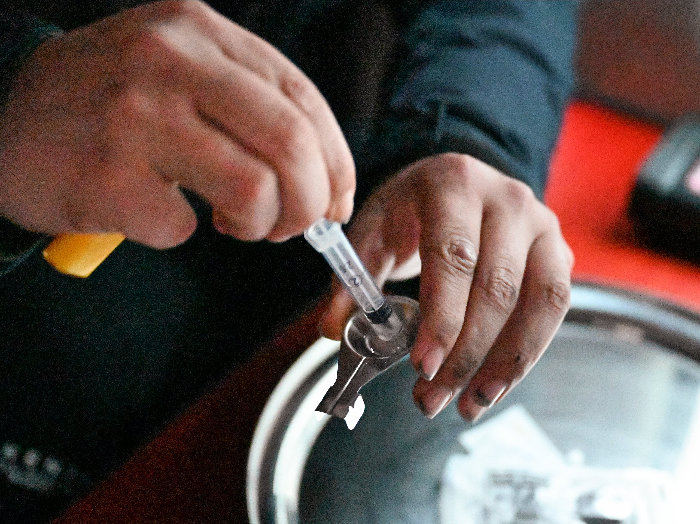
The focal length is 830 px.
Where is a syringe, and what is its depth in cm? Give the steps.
Position in the image: (354, 277)
Edge pixels: (316, 221), (396, 336)
Apparent size = sqrt((396 - 316)^2 + (336 - 221)^2) = 140 px
Physical size: about 5.0 cm
Distance from the camera = focal length * physical size / apparent size = 830 * 5.0 / 140 = 29.6 cm
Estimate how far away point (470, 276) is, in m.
0.302
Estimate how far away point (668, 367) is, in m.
0.375
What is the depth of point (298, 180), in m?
0.246
